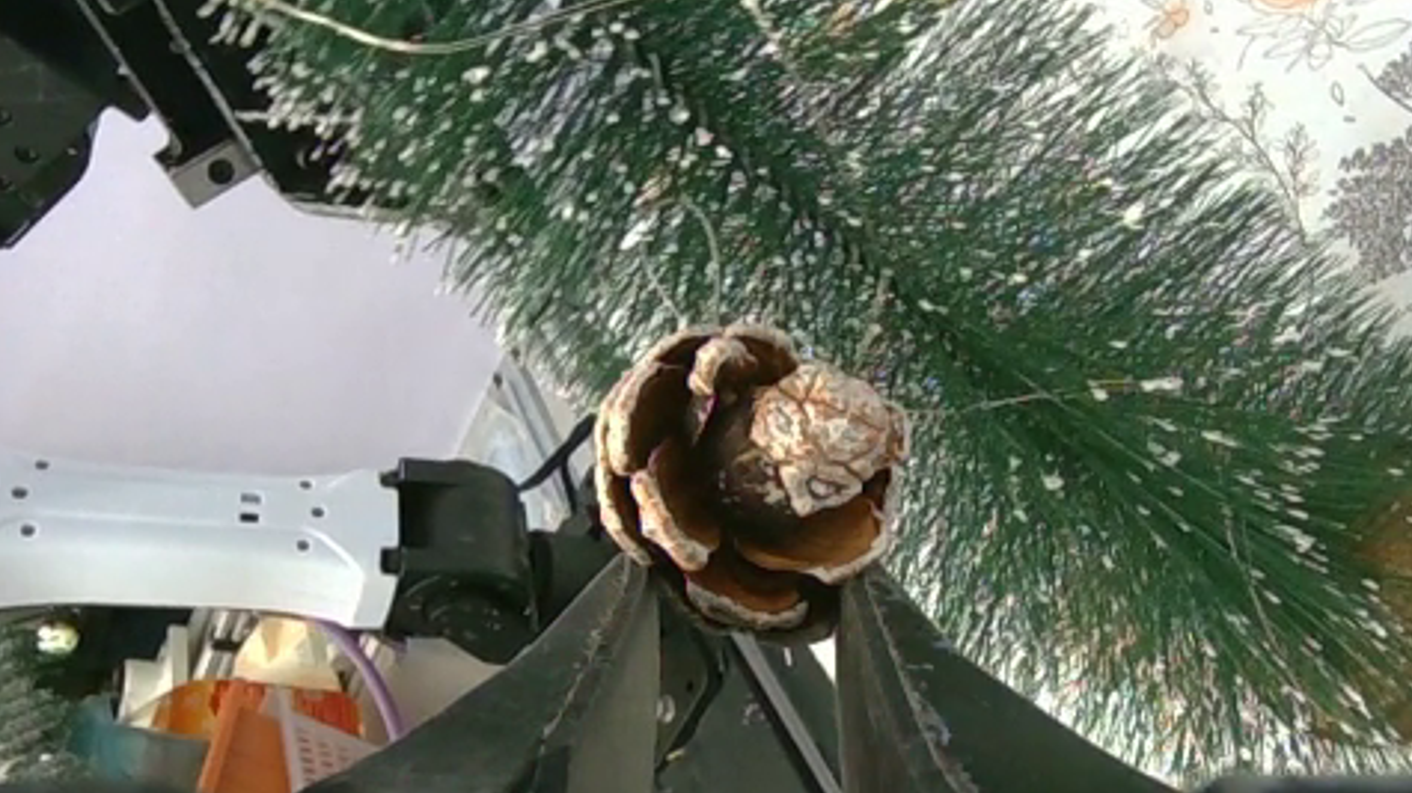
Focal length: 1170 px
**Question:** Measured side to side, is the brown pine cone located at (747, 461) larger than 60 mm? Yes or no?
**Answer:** no

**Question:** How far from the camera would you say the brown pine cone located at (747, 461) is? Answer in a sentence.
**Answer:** The z-distance from the camera to the brown pine cone located at (747, 461) is 12.9 cm.

